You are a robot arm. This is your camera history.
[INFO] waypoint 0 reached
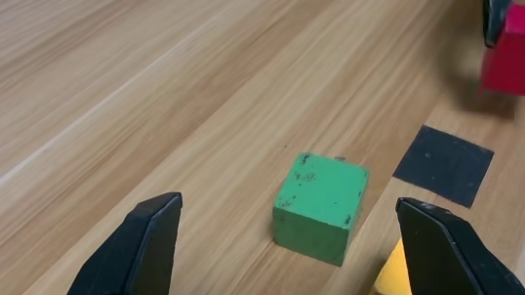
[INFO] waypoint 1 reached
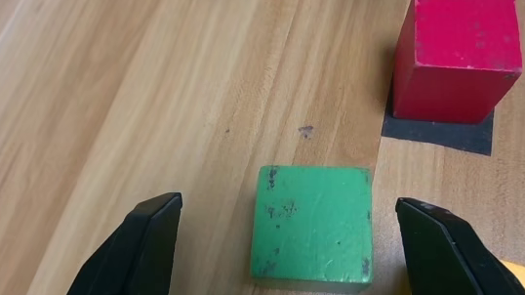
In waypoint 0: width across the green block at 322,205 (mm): 41
